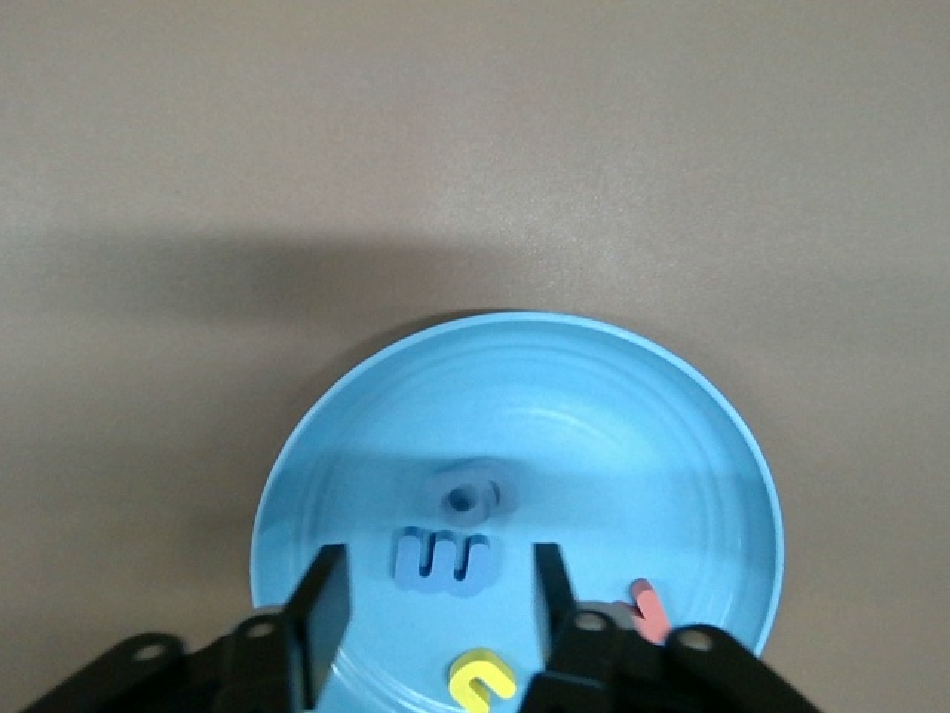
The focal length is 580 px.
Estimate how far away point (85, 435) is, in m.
0.22
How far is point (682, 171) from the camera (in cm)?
21.6
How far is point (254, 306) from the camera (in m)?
0.22
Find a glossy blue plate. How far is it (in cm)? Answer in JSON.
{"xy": [509, 431], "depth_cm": 22.6}
